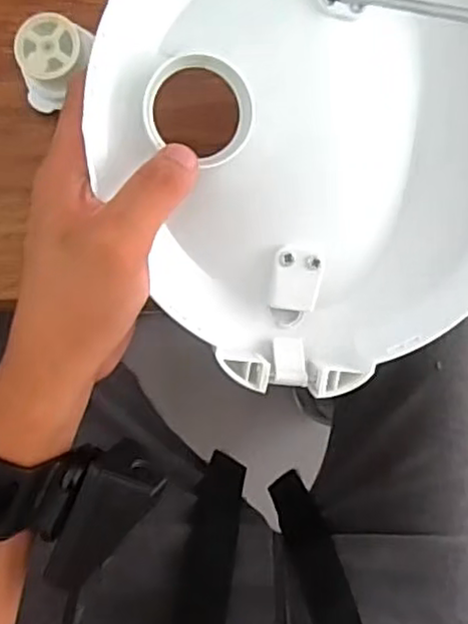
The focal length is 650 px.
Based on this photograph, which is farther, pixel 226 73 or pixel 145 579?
pixel 145 579

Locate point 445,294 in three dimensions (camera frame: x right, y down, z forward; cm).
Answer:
(10.3, -0.9, 32.0)

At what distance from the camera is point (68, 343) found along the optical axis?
0.838 ft

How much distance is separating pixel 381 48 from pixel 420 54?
2.2 cm

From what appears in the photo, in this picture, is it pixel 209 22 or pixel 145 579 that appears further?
pixel 145 579

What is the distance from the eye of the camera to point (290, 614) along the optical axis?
444 mm

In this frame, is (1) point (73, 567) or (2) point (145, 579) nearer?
(1) point (73, 567)

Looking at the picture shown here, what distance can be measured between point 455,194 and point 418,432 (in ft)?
0.778

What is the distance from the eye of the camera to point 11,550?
29.2 centimetres

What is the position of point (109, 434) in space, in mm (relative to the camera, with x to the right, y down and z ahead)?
(-102, 100, 539)

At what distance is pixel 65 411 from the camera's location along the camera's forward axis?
0.899ft

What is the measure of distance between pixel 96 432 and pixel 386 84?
0.357m

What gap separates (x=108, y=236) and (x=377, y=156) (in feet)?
0.471

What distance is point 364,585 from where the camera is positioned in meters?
0.452

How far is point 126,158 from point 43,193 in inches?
1.68

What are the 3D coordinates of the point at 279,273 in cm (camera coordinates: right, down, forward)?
(2.0, -1.8, 29.7)

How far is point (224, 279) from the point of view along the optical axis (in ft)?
0.995

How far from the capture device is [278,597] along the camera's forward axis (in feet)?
1.489

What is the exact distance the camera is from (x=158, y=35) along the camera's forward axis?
0.277m

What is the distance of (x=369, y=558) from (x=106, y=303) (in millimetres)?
308

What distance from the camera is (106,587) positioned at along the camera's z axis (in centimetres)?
46.2
